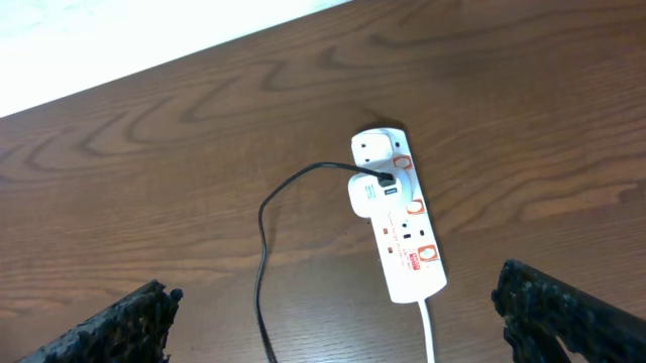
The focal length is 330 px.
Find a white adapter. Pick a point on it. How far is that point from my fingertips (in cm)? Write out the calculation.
Where the fingertips would meet: pixel (319, 300), depth ~ 9.5 cm
White adapter: pixel (387, 201), depth ~ 36.0 cm
Ahead = object depth - fingertip depth = 36.0 - 9.5 = 26.5 cm
Right of the fingertips ~ 7.4 cm
Down from the fingertips ~ -1.2 cm
Straight-line distance = sqrt(ahead**2 + right**2 + down**2) = sqrt(26.5**2 + 7.4**2 + (-1.2)**2) = 27.5 cm
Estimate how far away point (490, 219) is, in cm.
38.7
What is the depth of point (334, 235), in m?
0.424
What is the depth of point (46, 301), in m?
0.506
